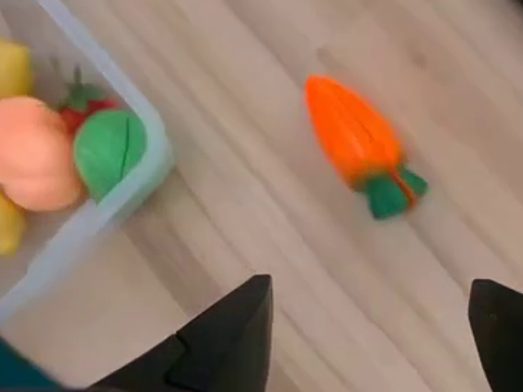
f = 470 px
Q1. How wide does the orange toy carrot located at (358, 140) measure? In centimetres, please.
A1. Looks like 3.7 centimetres.

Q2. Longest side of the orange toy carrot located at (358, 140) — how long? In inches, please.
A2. Probably 3.6 inches.

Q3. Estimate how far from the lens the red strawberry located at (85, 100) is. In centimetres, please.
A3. Estimated at 27.3 centimetres.

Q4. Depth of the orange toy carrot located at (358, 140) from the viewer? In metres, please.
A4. It's roughly 0.253 metres from the lens.

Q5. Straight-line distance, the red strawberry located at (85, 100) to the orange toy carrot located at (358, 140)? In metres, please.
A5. Best guess: 0.162 metres.

